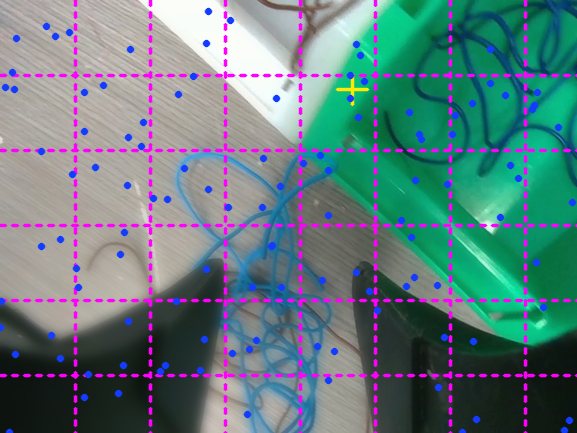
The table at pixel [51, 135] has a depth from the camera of nine inches.
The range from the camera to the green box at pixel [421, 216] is six inches.
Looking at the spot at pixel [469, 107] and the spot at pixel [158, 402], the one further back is the spot at pixel [469, 107].
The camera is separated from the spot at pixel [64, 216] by nine inches.
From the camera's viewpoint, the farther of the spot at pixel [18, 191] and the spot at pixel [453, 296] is the spot at pixel [18, 191].
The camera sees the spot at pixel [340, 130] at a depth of five inches.
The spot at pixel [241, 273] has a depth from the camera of eight inches.
